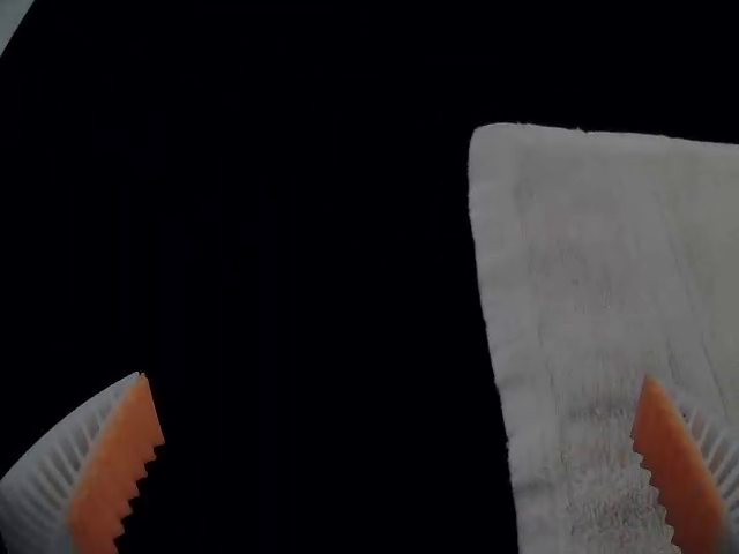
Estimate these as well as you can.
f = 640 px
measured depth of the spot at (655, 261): 0.24m
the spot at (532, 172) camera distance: 0.26m
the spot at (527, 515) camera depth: 0.19m
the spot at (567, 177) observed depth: 0.26m
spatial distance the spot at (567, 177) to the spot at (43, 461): 0.23m
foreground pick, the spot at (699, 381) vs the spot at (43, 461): the spot at (43, 461)
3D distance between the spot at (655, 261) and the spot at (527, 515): 0.12m
